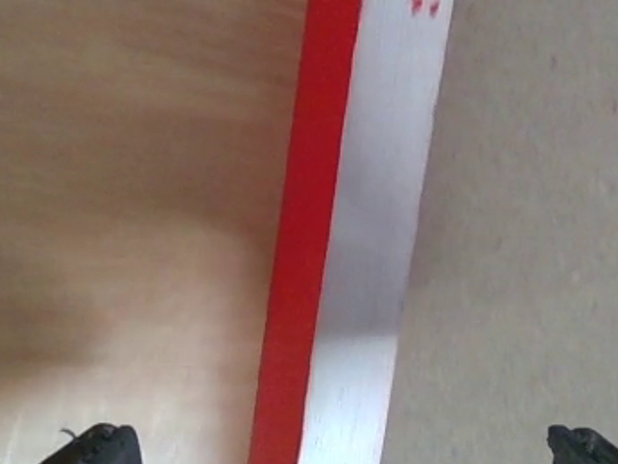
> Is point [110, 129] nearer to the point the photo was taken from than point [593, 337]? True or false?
True
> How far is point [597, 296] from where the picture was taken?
Roughly 14.3 centimetres
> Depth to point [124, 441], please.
Roughly 10.2 centimetres
